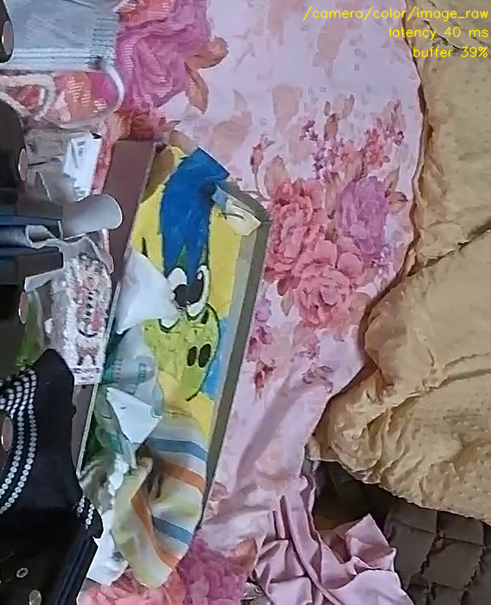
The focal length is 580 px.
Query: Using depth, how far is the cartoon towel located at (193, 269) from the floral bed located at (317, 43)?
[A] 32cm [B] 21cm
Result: [A]
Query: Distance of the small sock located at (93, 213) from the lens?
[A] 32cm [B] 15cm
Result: [B]
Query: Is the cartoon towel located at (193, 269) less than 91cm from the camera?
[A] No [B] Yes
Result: [B]
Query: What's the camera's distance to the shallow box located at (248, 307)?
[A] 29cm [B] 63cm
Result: [B]
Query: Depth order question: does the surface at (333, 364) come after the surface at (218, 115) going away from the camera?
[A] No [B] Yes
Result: [B]
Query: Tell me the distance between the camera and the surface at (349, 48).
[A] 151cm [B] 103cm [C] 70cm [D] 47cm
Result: [C]
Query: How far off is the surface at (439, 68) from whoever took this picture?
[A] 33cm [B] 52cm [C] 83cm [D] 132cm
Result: [C]
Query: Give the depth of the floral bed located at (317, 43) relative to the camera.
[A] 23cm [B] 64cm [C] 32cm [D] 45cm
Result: [B]
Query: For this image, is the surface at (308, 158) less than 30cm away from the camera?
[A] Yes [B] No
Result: [B]
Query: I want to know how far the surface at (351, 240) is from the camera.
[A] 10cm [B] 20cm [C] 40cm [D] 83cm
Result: [D]
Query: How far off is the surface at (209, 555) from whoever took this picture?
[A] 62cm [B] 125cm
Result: [A]
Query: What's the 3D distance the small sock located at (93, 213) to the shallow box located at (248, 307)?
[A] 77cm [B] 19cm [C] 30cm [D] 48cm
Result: [D]
